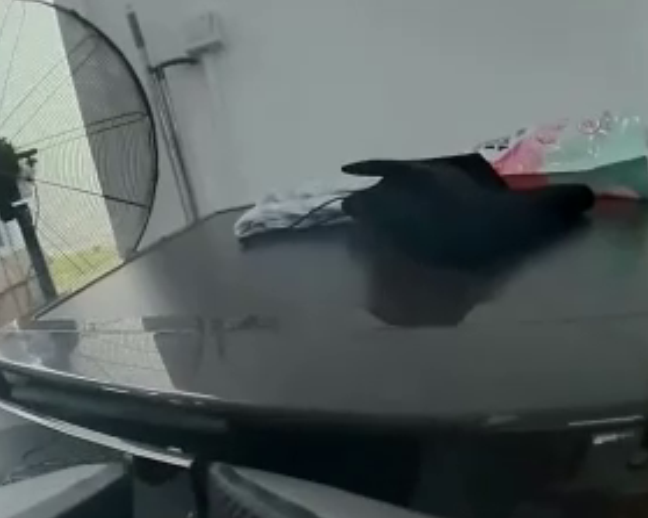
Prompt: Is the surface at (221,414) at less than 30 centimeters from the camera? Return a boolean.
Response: true

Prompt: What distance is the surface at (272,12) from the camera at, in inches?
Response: approx. 28.8 inches

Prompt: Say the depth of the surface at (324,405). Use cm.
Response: approx. 12.1 centimeters

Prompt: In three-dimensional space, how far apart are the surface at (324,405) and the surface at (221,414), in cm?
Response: approx. 3.6 centimeters

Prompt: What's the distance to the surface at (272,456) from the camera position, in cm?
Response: approx. 11.2 centimeters

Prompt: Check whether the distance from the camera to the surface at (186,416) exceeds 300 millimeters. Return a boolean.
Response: false

